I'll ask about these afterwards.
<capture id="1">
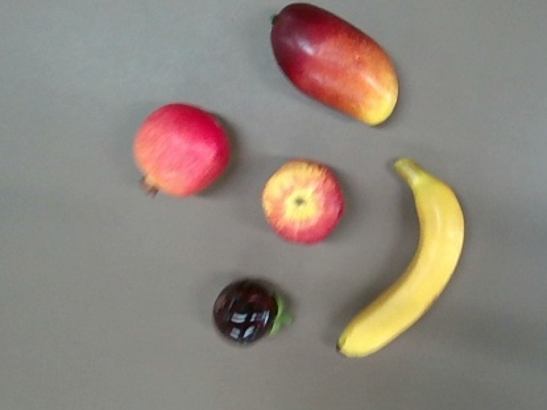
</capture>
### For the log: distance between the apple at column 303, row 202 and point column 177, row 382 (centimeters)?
25.0

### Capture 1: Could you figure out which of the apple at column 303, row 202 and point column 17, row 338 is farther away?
point column 17, row 338

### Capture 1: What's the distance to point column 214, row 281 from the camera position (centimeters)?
50.9

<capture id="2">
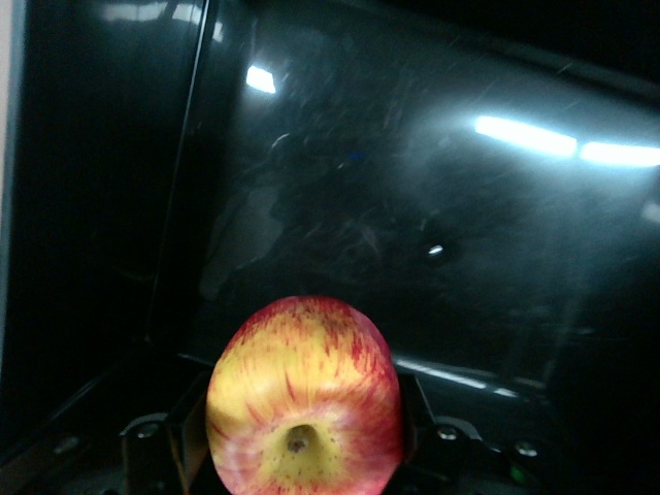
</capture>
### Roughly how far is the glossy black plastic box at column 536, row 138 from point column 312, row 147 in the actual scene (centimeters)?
11.5

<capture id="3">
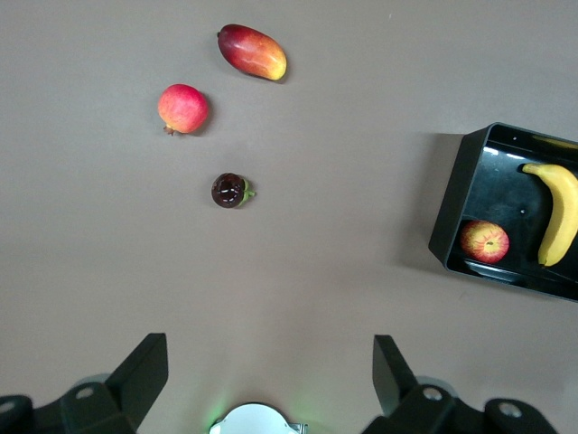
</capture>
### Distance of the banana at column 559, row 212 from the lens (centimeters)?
60.2

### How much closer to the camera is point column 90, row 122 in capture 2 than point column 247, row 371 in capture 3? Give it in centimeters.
56.4

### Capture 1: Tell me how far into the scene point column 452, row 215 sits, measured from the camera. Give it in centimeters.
43.6

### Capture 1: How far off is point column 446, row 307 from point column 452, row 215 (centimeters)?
10.2

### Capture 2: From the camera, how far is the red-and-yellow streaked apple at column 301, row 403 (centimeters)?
12.5

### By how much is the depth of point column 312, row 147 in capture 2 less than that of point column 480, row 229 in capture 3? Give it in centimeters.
38.3

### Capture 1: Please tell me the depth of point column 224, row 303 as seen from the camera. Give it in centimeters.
46.3

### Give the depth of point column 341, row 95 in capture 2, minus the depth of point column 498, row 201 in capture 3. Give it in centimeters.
-43.9

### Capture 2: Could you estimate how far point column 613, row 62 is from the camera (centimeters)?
18.0

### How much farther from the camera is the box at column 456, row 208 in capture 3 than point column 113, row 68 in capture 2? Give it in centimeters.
41.5

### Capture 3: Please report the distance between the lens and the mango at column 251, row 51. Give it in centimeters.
55.7

